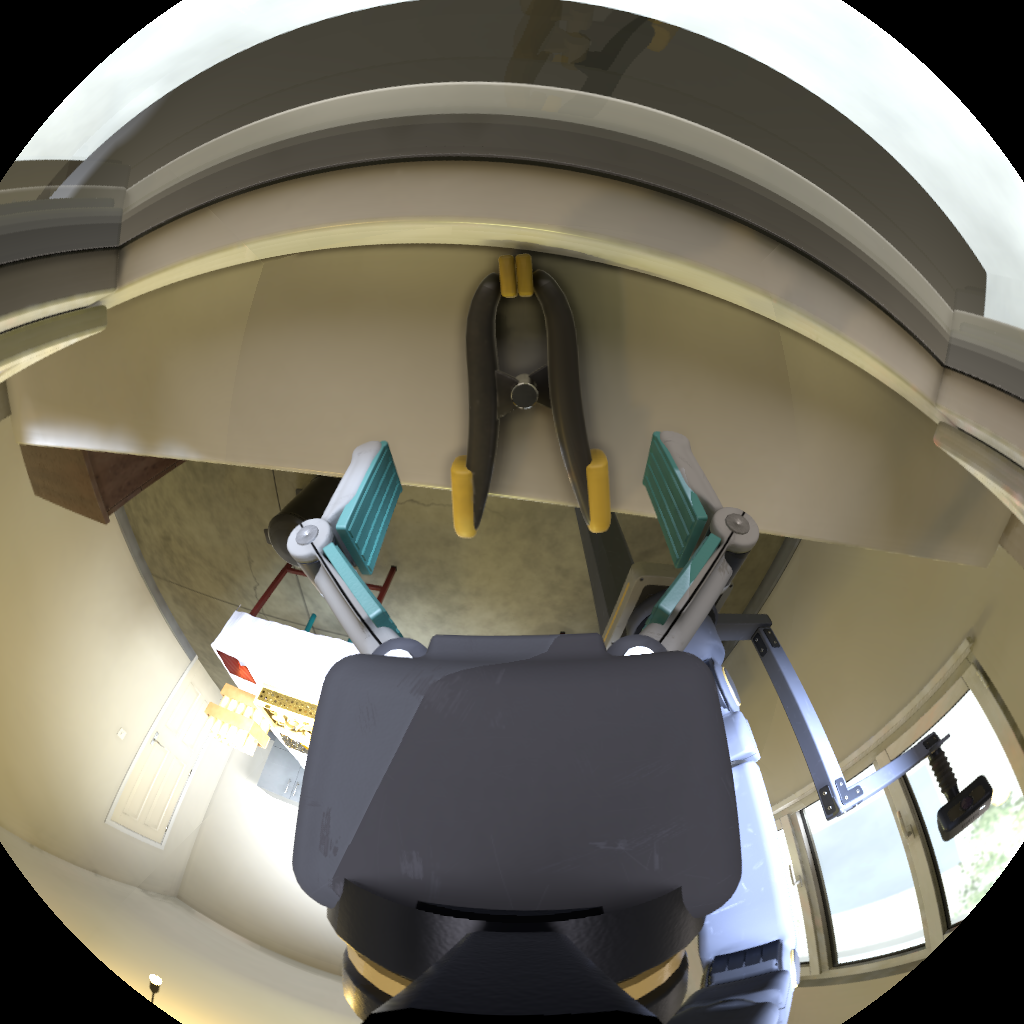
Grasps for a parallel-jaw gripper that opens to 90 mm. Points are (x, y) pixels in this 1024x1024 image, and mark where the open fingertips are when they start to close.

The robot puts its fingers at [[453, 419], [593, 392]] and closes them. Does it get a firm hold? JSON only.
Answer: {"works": true}

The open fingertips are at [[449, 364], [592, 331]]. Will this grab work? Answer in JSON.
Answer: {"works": true}

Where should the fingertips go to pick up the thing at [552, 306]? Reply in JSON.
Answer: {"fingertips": [[450, 407], [602, 398]]}

